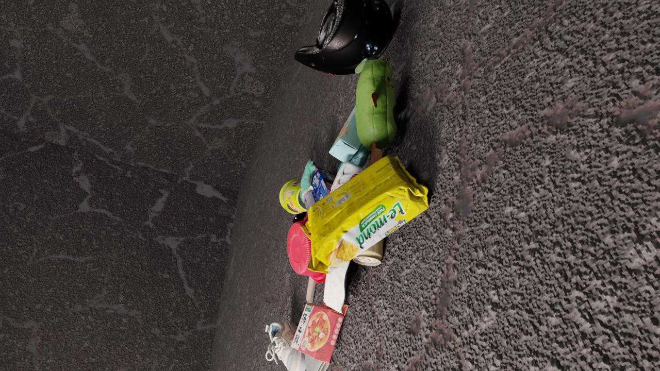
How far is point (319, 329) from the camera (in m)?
1.018
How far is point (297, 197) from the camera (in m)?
1.431
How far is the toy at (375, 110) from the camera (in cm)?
100.9
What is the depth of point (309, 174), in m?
1.365
